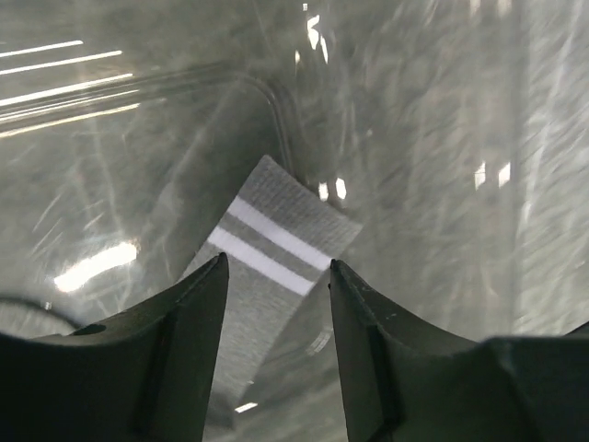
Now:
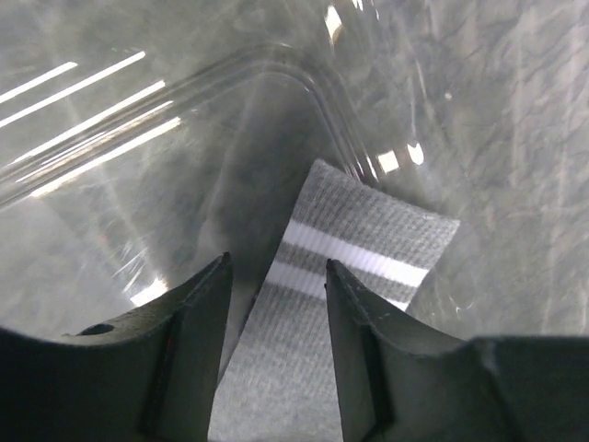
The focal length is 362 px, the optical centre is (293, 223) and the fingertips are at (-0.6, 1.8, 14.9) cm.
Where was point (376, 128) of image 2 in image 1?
[315, 143]
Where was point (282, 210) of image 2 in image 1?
[231, 188]
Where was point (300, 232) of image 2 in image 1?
[241, 208]
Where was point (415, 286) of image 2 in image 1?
[321, 270]
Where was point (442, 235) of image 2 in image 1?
[347, 233]
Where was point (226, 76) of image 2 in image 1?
[210, 77]
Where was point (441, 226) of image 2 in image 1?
[348, 226]
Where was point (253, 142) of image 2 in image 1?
[220, 131]
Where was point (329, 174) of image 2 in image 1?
[272, 167]
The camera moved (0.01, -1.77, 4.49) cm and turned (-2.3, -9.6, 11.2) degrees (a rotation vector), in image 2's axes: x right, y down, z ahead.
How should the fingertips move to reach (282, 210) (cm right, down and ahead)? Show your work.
Match in image 1: (231, 188)
Lens distortion: small
Corrected for the turn = (231, 188) rotated by (2.3, 9.6, -11.2) degrees = (285, 181)
Disparity in y = 181 - 210 = -29 px
Pixels from centre = 181 - 223 = -42 px
Depth = (focal length * move down - pixels from centre * move ahead) / disparity = (362 * (-1.77) - (-42) * 4.49) / (-29) = (-640.74 - (-188.58)) / (-29) = -452.16 / (-29) = 15.6 cm
Right of the camera = (x - centre x) * depth / focal length = (282 - 293) * 15.6 / 362 = -0.5 cm
Down from the camera = (y - centre y) * depth / focal length = (210 - 223) * 15.6 / 362 = -0.6 cm
Offset = (right, down, depth) - fingertips = (-0.5, -0.6, 15.6) - (-0.6, 1.8, 14.9) = (0.1, -2.4, 0.7) cm
If I closed now, would that point be between the fingertips? no
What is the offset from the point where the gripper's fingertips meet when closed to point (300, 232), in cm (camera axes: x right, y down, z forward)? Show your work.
Match in image 1: (241, 208)
Lens distortion: small
Corrected for the turn = (241, 208) rotated by (2.3, 9.6, -11.2) degrees = (298, 198)
Disparity in y = 198 - 232 = -34 px
Pixels from centre = 198 - 223 = -25 px
Depth = (focal length * move down - pixels from centre * move ahead) / disparity = (362 * (-1.77) - (-25) * 4.49) / (-34) = (-640.74 - (-112.25)) / (-34) = -528.49 / (-34) = 15.5 cm
Right of the camera = (x - centre x) * depth / focal length = (300 - 293) * 15.5 / 362 = 0.3 cm
Down from the camera = (y - centre y) * depth / focal length = (232 - 223) * 15.5 / 362 = 0.4 cm
Offset = (right, down, depth) - fingertips = (0.3, 0.4, 15.5) - (-0.6, 1.8, 14.9) = (0.9, -1.4, 0.6) cm
If I closed now, would that point be between the fingertips? maybe
